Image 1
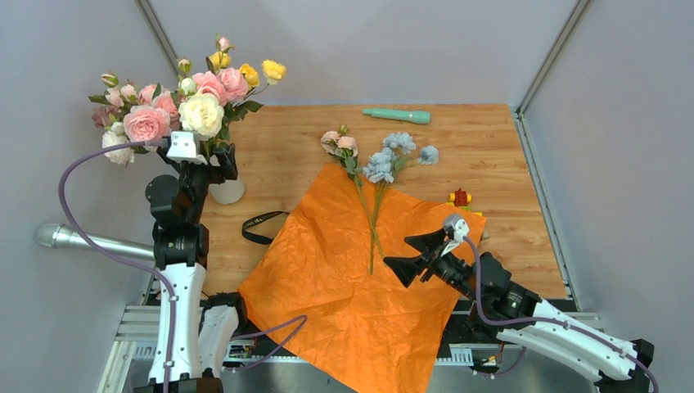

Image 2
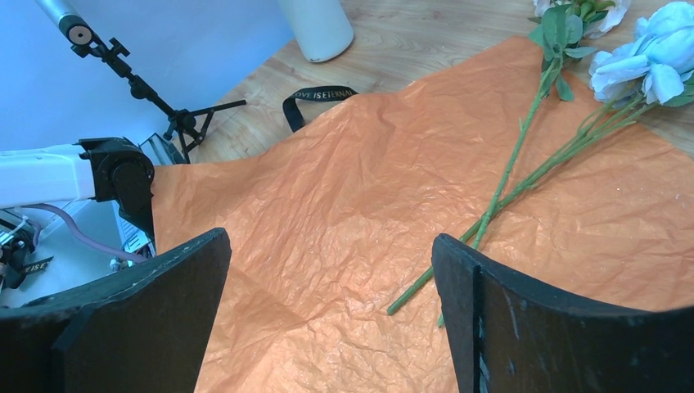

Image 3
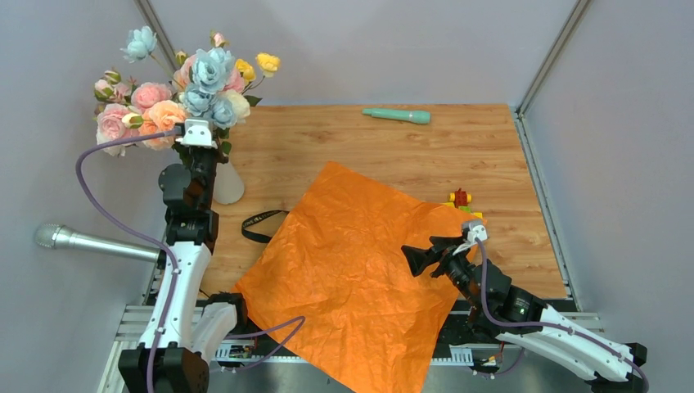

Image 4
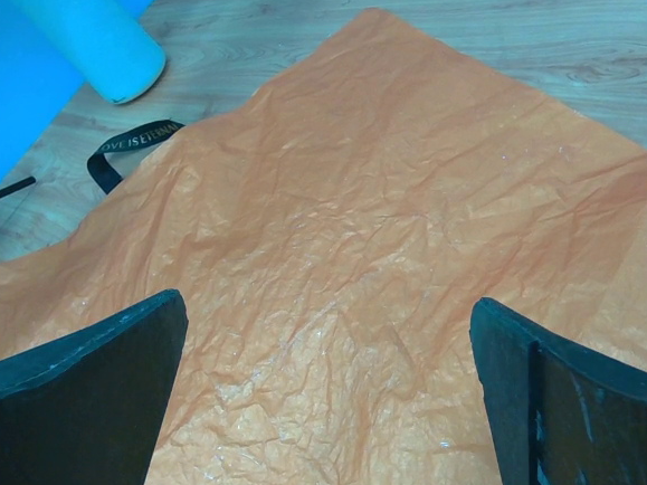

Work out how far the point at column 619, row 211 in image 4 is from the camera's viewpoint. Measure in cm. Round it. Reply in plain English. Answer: The depth is 26 centimetres.
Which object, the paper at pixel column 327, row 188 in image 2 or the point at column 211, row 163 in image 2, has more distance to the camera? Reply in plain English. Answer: The point at column 211, row 163 in image 2 is deeper.
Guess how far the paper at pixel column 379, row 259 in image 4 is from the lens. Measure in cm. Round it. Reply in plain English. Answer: Maybe 33 centimetres.
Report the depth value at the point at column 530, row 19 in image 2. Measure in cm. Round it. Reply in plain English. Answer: It's roughly 47 centimetres from the lens.
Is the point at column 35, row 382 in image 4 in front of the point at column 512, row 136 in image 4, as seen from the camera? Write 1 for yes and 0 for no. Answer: 1
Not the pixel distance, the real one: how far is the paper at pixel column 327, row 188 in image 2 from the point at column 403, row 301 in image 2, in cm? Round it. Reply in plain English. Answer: It's about 17 centimetres.
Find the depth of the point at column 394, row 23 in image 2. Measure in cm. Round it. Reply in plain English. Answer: It's about 61 centimetres away.
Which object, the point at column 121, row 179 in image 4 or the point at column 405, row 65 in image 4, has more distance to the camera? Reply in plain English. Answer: The point at column 121, row 179 in image 4 lies farther out.
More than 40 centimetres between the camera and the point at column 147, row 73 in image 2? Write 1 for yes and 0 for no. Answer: 1
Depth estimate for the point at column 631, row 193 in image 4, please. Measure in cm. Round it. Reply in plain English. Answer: Around 26 centimetres.
